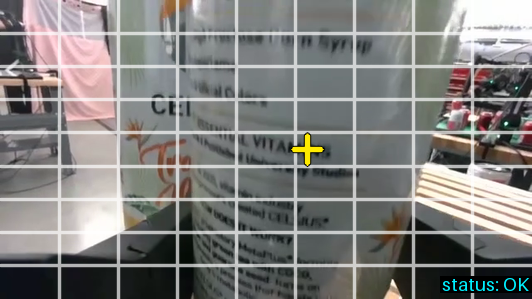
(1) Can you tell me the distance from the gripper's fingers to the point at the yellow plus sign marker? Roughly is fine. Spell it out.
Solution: Six centimetres.
